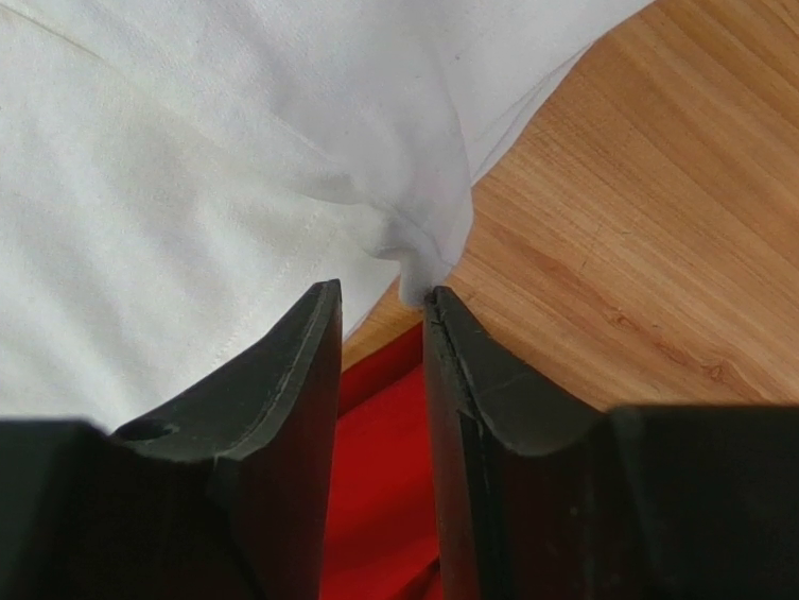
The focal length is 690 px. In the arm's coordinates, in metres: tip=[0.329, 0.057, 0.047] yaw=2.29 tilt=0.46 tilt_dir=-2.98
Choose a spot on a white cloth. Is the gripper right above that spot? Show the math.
White cloth: pixel (129, 75)
Going straight down, the gripper lands at: (354, 240)
Error right in the picture ~ -0.046 m
Error up in the picture ~ 0.044 m
Picture right, in the arm's axes = (cos(yaw), sin(yaw)) = (cos(2.29), sin(2.29)) = (-0.659, 0.752)
Picture up, in the arm's axes = (-sin(yaw), cos(yaw)) = (-0.752, -0.659)
Move = error right * picture right + error up * picture up = -0.046 * (-0.659, 0.752) + 0.044 * (-0.752, -0.659) = (-0.003, -0.064) m
Goal = tip + move = (0.329, 0.057) + (-0.003, -0.064) = (0.326, -0.007) m
Distance to move = sqrt((-0.003)**2 + (-0.064)**2) = 0.064 m
Lined up (within 0.02 m)? 0.064 >= 0.02, so no
